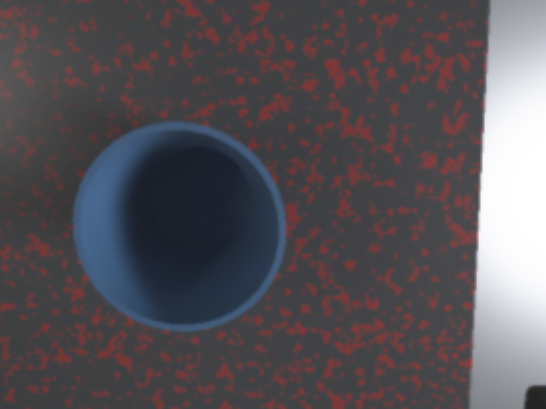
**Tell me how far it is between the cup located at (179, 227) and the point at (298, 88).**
About 103mm.

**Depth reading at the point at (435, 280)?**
About 346mm.

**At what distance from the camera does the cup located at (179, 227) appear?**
About 333mm.

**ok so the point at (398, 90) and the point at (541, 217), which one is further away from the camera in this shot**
The point at (541, 217).

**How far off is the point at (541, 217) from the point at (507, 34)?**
About 293mm.

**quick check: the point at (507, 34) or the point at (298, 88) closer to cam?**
The point at (298, 88).

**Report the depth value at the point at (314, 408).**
About 359mm.

